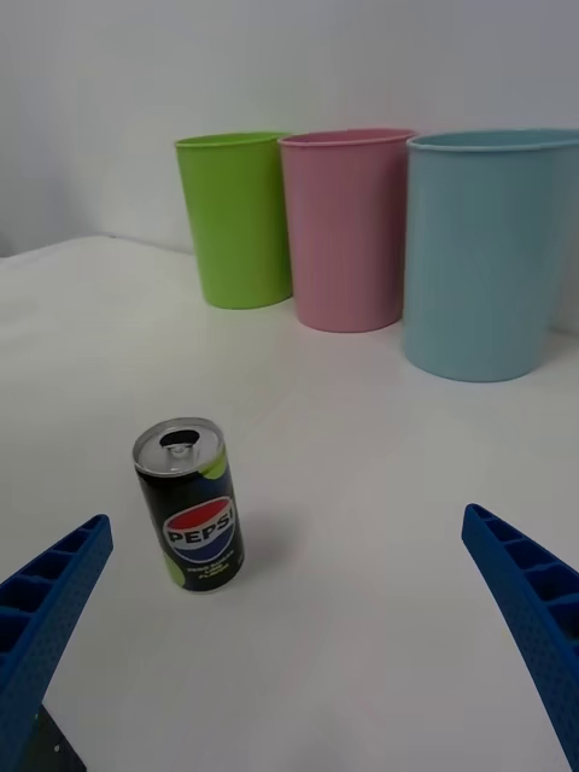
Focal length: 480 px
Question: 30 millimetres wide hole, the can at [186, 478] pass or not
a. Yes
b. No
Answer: b

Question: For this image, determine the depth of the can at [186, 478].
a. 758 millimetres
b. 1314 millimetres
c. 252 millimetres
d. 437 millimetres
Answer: c

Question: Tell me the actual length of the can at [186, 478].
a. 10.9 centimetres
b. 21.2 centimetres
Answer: a

